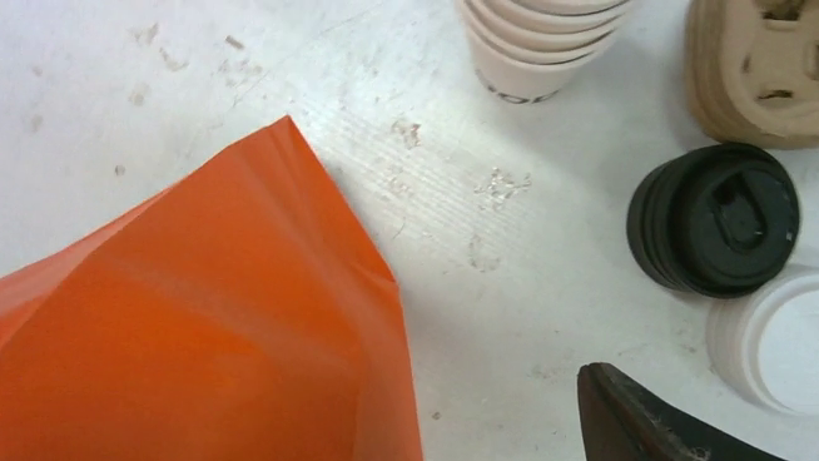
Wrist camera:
Question: From the point of view of a person staring straight into this camera, is the white-lidded cup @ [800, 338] toward their right or left?
Answer: left

Question: If you were moving the black lid instead, would you move it right or left, as the camera sees it, to put it dead centre?
Answer: left

Question: In a Cartesian frame with y pointing up over the image, would subtracting the y of the black lid from the y of the white-lidded cup give a positive or negative number?
Answer: negative

